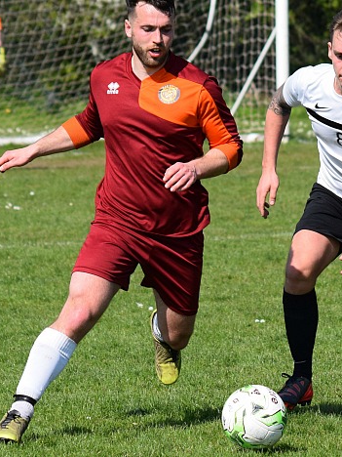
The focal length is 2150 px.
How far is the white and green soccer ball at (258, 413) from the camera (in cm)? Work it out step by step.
Edges: (220, 416), (286, 416)
True size: about 28.1 cm
Apparent size = 286 - 220 = 66 px
Depth = focal length * true size / apparent size = 2150 * 28.1 / 66 = 915.4 cm
